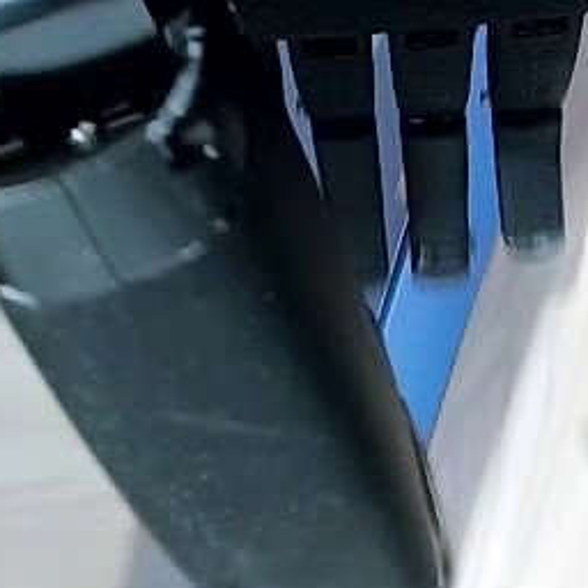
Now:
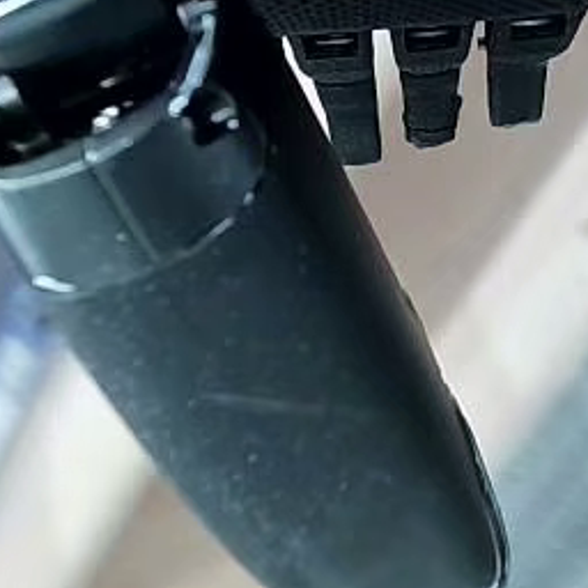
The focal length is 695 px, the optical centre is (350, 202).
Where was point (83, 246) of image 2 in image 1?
moved
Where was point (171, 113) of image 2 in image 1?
moved
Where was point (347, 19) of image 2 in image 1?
on the gripper
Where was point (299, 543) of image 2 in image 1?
on the gripper
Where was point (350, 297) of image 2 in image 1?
on the gripper
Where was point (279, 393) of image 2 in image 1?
on the gripper
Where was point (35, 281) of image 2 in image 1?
on the gripper
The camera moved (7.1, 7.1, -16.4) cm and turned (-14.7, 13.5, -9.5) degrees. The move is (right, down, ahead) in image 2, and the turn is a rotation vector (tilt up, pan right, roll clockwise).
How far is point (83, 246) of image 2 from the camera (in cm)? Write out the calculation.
In image 1: it moved, so can't triangulate
Estimated depth ≈ 5.6 cm
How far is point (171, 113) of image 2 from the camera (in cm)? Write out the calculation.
In image 1: it moved, so can't triangulate
Estimated depth ≈ 5.4 cm
